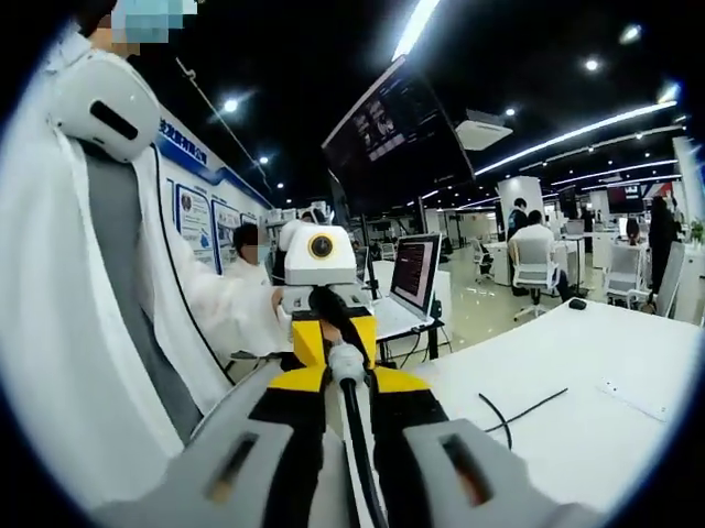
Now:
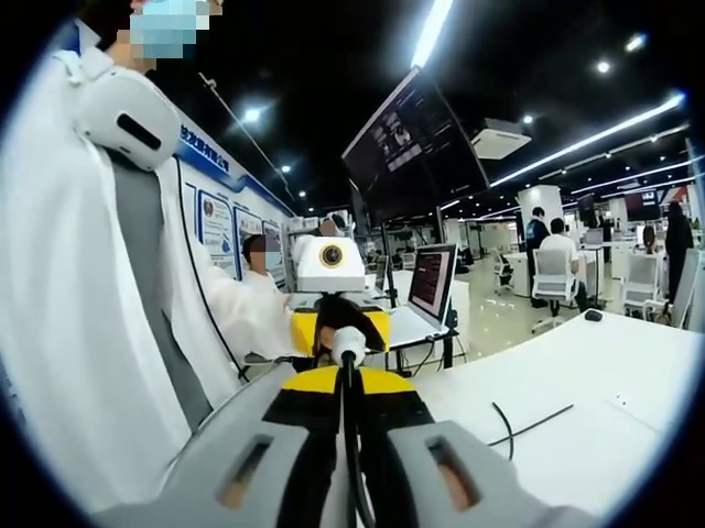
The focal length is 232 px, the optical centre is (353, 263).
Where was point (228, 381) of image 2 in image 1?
[215, 384]
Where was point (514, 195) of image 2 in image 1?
[494, 185]
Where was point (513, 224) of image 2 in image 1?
[493, 214]
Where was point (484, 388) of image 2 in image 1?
[471, 377]
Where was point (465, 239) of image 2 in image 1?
[444, 229]
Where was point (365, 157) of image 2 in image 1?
[345, 147]
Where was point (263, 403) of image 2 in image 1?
[250, 402]
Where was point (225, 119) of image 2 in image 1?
[203, 110]
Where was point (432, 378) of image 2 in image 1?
[419, 370]
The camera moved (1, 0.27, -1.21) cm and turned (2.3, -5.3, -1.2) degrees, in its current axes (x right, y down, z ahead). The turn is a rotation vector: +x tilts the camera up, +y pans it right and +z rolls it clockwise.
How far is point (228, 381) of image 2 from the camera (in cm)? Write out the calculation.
Match in image 1: (215, 384)
Lens distortion: too large to triangulate
Depth ≈ 26.2 cm
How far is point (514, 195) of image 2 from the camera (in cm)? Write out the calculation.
Match in image 1: (494, 185)
Lens distortion: too large to triangulate
Depth ≈ 492.2 cm
